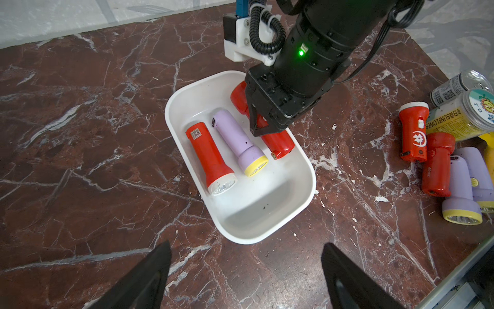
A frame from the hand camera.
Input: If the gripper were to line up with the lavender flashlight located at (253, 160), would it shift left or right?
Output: From what I can see, right.
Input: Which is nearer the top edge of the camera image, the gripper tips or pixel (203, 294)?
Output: The gripper tips are nearer the top of the camera image than pixel (203, 294).
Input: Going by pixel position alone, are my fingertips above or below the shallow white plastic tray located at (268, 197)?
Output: The fingertips appear below the shallow white plastic tray located at (268, 197) in the image.
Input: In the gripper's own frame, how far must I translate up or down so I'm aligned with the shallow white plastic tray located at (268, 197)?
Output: Move the gripper 4.5in down.
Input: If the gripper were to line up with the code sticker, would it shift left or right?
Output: From what I can see, left.
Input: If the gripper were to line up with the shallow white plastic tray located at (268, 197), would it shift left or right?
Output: From what I can see, right.
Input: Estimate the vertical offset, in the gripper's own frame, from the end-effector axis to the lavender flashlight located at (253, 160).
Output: Shift 1.8in down.
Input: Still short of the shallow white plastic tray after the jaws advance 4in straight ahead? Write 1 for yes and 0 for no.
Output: 1
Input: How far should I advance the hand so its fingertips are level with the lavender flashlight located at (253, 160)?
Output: The lavender flashlight located at (253, 160): 7.1in.
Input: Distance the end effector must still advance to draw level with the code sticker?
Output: Approx. 8.3in.
